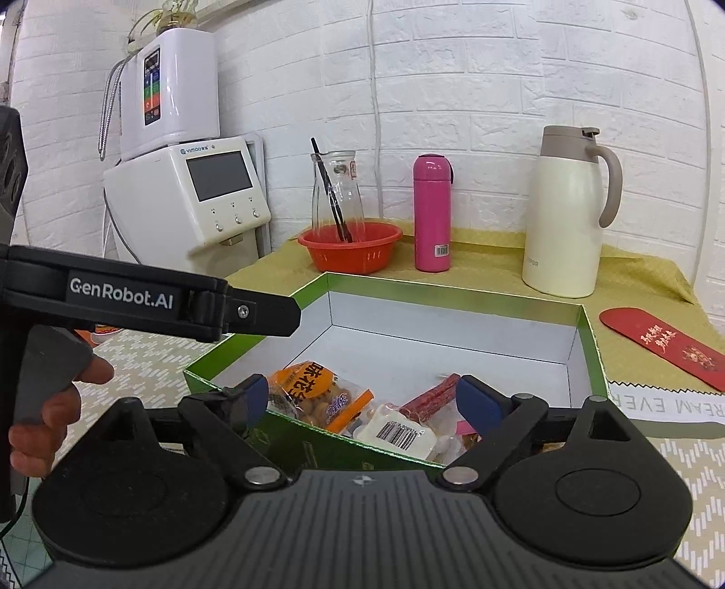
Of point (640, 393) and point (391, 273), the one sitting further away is point (391, 273).
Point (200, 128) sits 631 mm from the camera.
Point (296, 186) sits 746 mm from the camera.
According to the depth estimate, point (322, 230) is 610 mm from the camera.
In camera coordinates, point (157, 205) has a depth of 625 mm.
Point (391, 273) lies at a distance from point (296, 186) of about 335 mm.
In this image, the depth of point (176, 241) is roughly 639 mm.
